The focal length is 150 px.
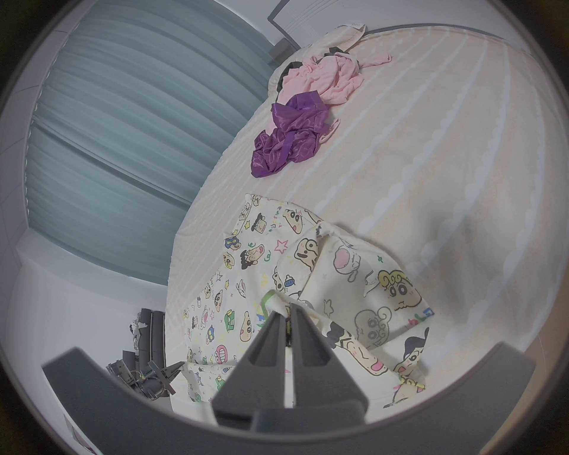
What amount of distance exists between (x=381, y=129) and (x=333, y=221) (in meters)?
0.181

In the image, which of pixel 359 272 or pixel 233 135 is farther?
pixel 233 135

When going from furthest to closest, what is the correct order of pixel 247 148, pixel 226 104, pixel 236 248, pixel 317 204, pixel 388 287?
pixel 226 104
pixel 247 148
pixel 236 248
pixel 317 204
pixel 388 287

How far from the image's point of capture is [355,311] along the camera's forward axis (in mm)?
142

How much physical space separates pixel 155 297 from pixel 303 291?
2661 mm

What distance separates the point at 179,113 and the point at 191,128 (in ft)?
0.602

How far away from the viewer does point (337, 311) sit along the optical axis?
0.514 ft

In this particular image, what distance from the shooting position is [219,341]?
27.5 centimetres

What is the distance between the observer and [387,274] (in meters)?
0.129

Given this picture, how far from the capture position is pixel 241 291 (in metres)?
0.292

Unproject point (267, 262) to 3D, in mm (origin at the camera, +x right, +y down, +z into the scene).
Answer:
(-29, 59, 267)

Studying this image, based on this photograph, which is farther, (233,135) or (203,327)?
(233,135)

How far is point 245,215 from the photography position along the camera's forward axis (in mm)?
387

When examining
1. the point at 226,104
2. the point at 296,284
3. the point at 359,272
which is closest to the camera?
the point at 359,272

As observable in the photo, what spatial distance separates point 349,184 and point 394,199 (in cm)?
7.1

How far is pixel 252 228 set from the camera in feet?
1.118

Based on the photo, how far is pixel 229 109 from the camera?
110.3cm

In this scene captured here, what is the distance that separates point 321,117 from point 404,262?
29.5 cm

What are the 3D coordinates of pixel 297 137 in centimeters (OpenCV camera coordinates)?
(2.9, -19.7, 30.0)

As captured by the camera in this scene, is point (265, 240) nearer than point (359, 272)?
No

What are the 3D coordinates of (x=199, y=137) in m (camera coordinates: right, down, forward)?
(-0.758, -0.825, 1.146)

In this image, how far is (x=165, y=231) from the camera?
60.79 inches

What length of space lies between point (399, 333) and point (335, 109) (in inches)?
17.27
